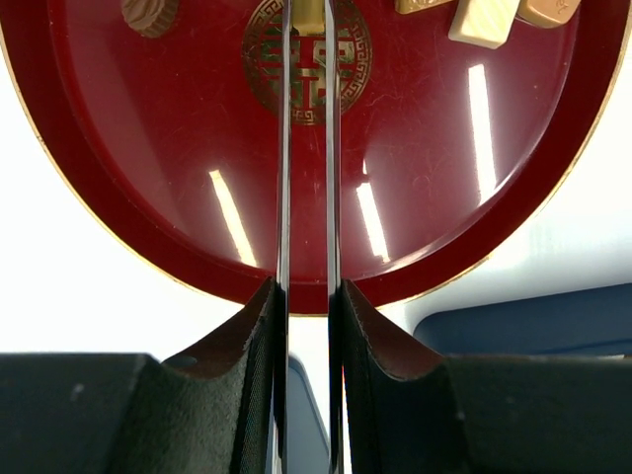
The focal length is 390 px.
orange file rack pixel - Orange file rack not found.
